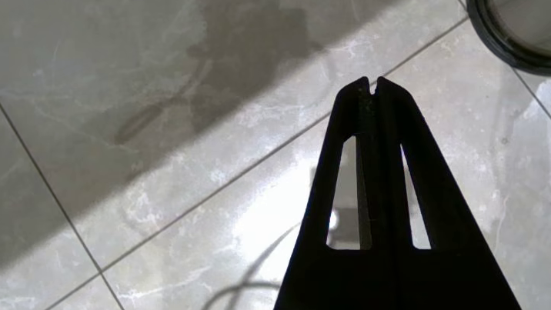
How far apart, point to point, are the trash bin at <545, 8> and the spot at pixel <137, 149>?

53.7 centimeters

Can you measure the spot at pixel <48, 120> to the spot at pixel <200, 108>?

20.6 centimeters

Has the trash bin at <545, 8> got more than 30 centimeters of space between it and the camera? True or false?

true

